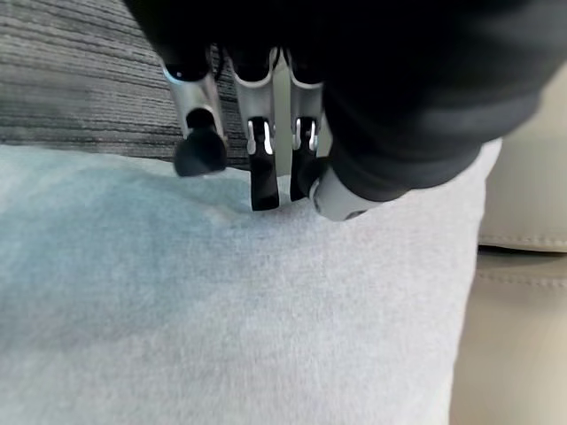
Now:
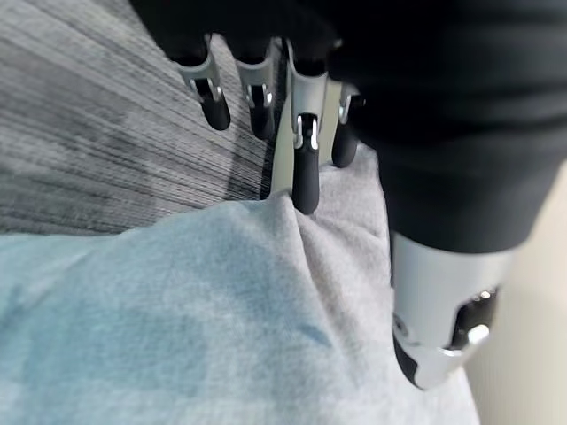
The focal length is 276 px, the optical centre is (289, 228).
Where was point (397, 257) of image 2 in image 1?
on the gripper
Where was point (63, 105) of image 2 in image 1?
out of view
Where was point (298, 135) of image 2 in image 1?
moved
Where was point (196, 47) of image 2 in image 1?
on the gripper
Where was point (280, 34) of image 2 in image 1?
on the gripper
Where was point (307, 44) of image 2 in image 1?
on the gripper
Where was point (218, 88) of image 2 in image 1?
moved
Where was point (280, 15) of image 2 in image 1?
on the gripper
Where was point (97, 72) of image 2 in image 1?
out of view
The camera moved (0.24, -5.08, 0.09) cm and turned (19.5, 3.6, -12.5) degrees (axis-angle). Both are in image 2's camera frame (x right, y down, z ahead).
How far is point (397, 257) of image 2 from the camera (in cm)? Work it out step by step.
Match in image 1: it moves with the camera, so can't triangulate
Estimated depth: about 7.5 cm
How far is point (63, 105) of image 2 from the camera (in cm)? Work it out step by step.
Match in image 1: out of view, so can't triangulate
Estimated depth: about 33.8 cm
